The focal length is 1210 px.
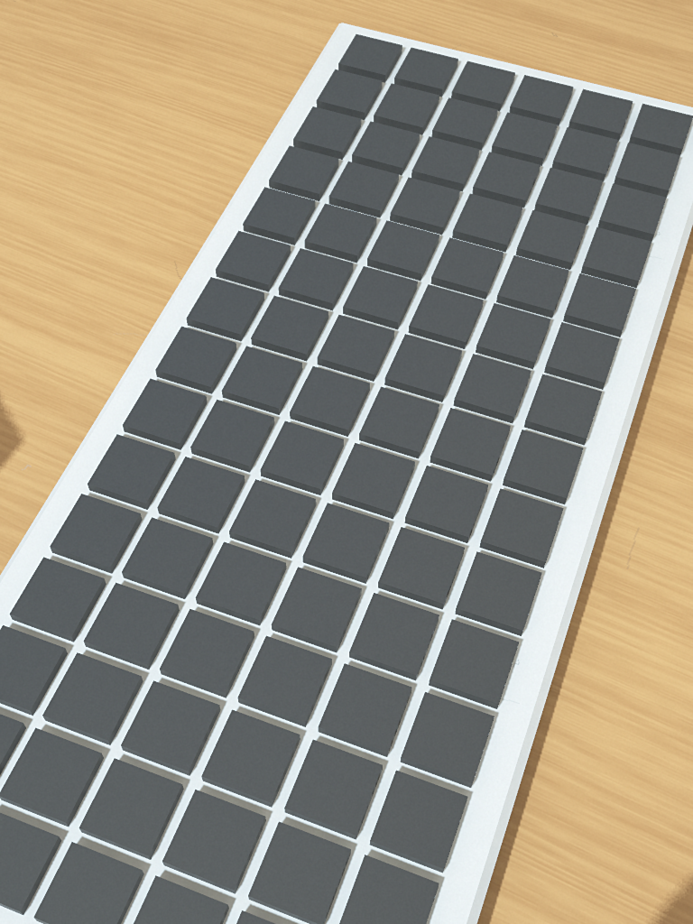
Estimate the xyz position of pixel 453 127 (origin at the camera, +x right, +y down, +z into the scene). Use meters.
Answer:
(0.033, -0.102, 0.369)

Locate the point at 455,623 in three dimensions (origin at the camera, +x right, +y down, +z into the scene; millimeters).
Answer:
(25, 37, 276)

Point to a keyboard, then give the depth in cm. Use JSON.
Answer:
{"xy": [341, 507], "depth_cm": 29.3}

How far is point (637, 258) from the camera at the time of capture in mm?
339

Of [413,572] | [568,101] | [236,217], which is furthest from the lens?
[568,101]

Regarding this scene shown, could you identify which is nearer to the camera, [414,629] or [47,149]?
[414,629]

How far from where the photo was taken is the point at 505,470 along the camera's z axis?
303mm

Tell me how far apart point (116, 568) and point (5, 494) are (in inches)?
1.87

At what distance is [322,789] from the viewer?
0.835 feet

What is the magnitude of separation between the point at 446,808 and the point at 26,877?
8.6 cm

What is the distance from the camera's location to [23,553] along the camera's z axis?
0.949 feet

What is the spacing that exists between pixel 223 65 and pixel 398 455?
17.9 cm

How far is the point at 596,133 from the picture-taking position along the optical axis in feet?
1.218

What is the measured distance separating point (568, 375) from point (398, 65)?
0.134 meters

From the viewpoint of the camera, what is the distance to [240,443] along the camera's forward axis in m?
0.304

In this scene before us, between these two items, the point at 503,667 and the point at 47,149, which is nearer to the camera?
the point at 503,667

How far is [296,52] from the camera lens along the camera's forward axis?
41.6cm

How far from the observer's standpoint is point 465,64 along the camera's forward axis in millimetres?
391
